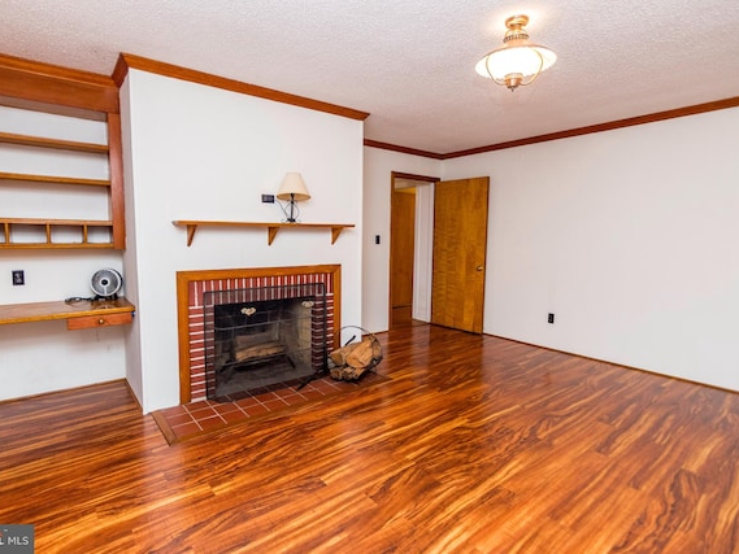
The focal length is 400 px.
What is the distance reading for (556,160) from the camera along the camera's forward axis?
451 centimetres

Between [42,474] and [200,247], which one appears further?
[200,247]

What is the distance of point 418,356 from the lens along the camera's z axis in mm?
4304

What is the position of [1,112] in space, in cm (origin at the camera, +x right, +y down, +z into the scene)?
(-260, -116, 276)

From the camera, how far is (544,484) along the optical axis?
2.14 meters

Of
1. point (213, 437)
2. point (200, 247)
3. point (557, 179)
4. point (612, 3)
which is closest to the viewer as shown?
point (612, 3)

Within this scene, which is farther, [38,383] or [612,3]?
[38,383]

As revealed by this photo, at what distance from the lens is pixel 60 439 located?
2.47 meters

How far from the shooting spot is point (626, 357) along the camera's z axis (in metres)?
4.08

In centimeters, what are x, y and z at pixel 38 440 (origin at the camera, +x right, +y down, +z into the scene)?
(-206, 102, 244)

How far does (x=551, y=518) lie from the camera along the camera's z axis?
1.89 meters

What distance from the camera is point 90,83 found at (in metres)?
2.81

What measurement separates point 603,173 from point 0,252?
5305 millimetres

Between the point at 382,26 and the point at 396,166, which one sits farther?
the point at 396,166

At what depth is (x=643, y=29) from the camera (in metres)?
2.25

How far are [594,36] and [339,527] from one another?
9.63 feet

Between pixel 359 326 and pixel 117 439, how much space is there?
220cm

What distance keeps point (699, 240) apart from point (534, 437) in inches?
98.1

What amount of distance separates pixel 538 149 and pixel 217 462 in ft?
14.6

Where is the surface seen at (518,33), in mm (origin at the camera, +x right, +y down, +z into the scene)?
(815, -1336, 2210)

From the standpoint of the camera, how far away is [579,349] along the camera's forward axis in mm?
4418

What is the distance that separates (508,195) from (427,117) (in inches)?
65.6

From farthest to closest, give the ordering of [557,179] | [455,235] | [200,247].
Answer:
[455,235]
[557,179]
[200,247]
